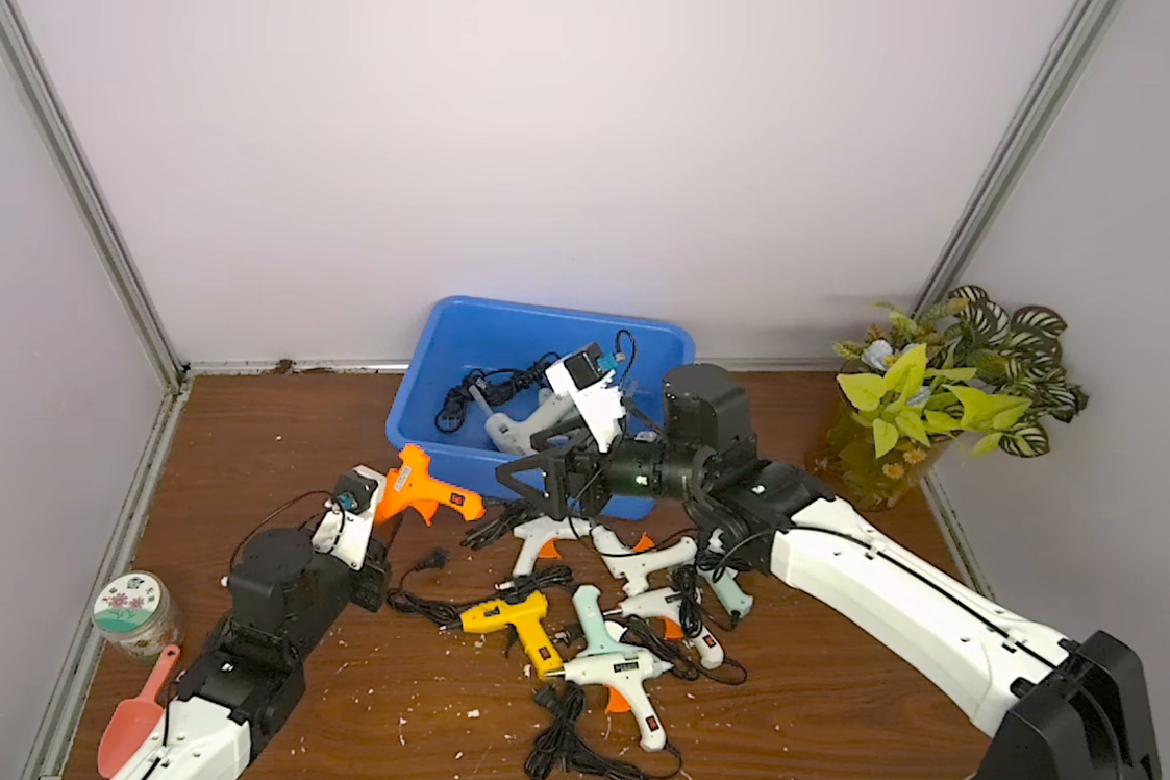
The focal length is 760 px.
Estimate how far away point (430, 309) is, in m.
1.16
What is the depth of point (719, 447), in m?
0.60
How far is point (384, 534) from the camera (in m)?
0.77
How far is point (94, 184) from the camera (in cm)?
101.0
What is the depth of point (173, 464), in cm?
115.4
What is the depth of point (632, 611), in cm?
94.2
